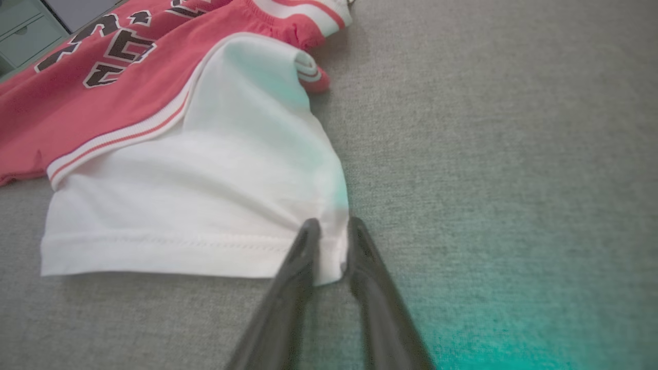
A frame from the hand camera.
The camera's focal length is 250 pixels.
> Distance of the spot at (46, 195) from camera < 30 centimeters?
Yes.
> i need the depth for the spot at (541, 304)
Somewhere near 7.2 centimeters.
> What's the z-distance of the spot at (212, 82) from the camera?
It's about 11.7 centimeters away.
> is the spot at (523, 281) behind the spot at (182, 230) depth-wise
No.
